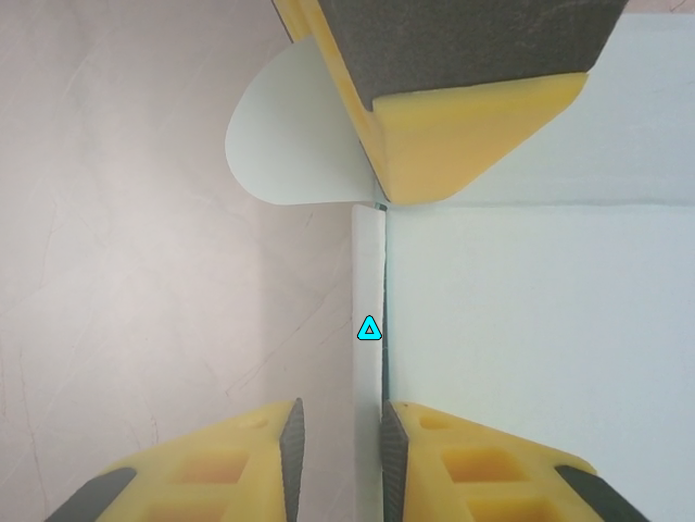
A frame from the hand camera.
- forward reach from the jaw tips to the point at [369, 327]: 1.3 centimetres.
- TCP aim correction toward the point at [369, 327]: 0.6 centimetres right and 1.6 centimetres up.
